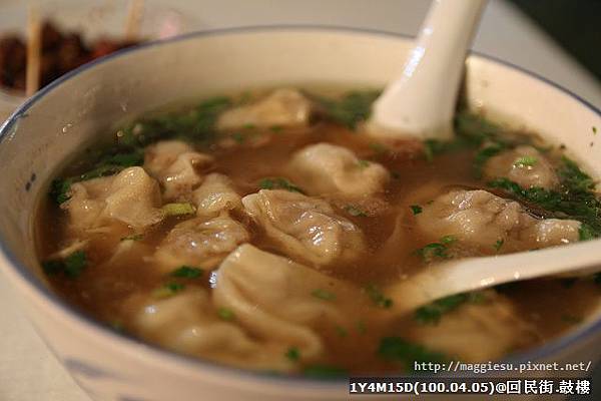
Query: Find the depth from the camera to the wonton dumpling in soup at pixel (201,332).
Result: around 28.8 centimetres
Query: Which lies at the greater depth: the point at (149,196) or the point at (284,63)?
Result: the point at (284,63)
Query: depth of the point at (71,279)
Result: around 31.4 centimetres
